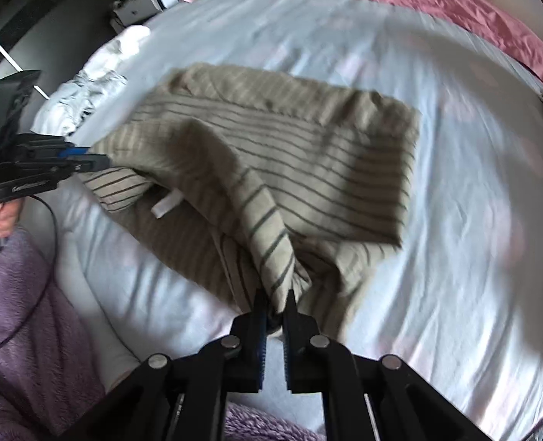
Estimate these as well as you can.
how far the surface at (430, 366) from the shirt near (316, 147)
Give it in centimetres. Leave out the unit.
22.0

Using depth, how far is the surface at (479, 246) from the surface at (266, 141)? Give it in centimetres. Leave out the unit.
23.3

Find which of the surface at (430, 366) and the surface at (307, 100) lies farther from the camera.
surface at (307, 100)

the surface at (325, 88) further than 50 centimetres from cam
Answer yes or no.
no

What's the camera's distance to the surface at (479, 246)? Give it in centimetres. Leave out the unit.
16.8

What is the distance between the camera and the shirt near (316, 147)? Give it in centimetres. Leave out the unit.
20.1

